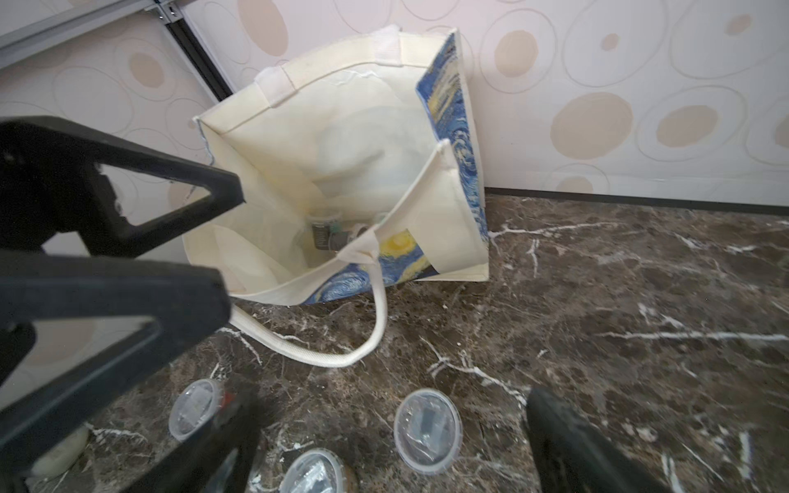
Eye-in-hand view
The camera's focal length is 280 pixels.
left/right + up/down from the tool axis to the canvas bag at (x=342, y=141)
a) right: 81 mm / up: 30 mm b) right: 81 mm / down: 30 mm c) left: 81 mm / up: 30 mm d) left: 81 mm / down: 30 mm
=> c)
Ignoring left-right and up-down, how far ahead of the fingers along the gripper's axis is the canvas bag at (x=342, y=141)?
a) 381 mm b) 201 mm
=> a)
